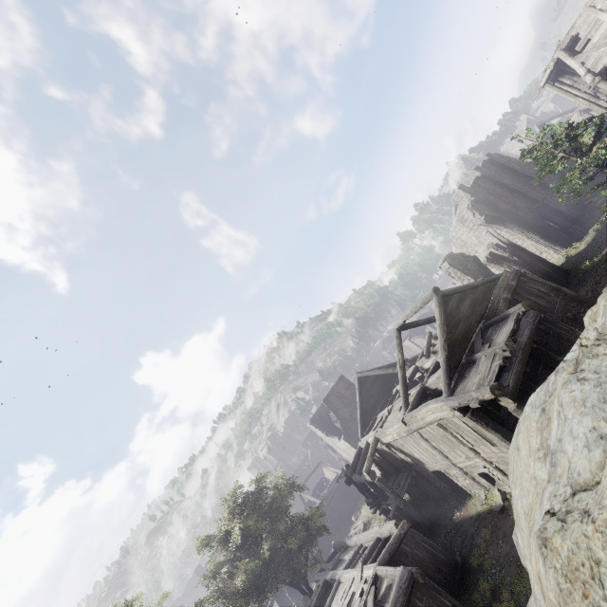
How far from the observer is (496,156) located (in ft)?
117

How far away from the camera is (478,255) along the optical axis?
34.0 meters

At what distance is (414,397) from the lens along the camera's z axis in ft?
55.6

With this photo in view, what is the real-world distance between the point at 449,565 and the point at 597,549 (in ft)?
51.7

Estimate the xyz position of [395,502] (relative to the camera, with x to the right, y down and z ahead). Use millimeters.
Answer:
(5786, 12562, 19188)

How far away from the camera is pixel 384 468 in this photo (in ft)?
77.0

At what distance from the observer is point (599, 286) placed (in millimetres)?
18703

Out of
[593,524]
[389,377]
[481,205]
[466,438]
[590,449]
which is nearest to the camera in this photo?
[593,524]

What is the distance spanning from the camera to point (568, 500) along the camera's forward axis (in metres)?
2.50

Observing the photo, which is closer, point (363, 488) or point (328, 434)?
point (363, 488)

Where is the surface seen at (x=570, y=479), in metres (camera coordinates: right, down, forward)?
(2.31, 1.52, 2.63)

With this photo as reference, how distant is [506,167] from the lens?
3481cm

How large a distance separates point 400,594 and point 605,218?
29.3m

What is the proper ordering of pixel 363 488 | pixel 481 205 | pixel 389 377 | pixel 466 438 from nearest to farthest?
pixel 466 438, pixel 363 488, pixel 389 377, pixel 481 205

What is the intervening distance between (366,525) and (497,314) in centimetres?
2510

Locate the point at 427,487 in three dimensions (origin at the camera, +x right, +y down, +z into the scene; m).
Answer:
(8.23, 12.21, 20.19)

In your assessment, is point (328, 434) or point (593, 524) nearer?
point (593, 524)

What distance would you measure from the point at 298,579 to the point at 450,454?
1431 centimetres

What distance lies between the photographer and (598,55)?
19.8m

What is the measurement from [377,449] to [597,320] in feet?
69.4

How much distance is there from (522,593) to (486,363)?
296 inches

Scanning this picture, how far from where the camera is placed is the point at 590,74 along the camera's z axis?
20031mm

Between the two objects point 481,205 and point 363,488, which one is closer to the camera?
point 363,488
